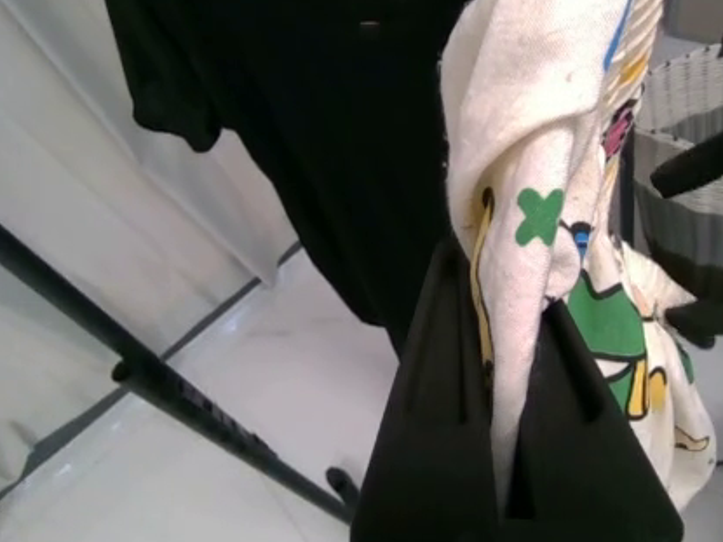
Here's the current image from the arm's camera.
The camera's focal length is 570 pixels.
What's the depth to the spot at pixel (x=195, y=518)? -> 1275 millimetres from the camera.
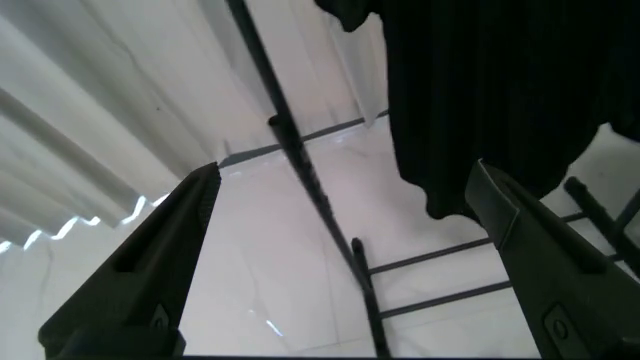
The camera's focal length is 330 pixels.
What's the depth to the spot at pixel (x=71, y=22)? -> 1042 millimetres from the camera.
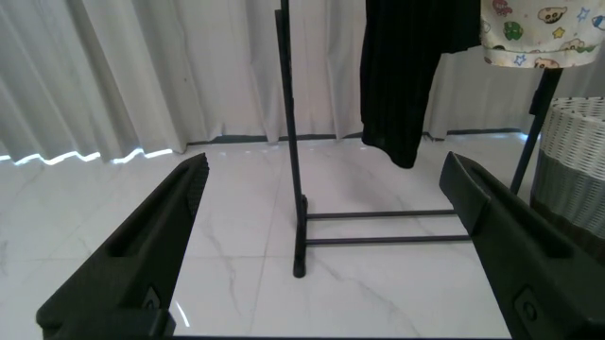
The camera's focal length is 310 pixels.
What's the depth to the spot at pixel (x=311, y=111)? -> 1776 millimetres from the camera.
